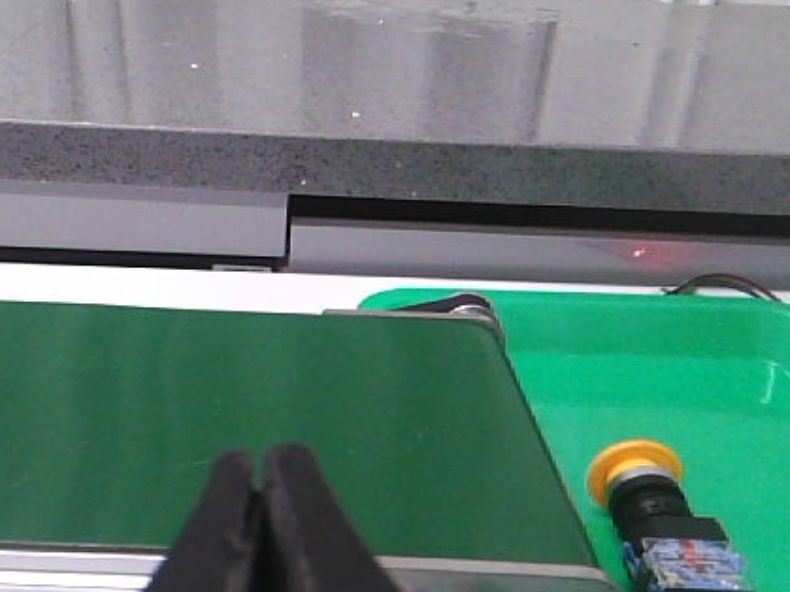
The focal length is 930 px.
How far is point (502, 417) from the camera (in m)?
0.341
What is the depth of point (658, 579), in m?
0.323
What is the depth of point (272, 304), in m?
0.569
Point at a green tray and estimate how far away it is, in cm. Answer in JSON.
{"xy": [719, 385], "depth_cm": 49.9}
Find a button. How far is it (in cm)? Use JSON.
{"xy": [666, 523], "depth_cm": 34.6}
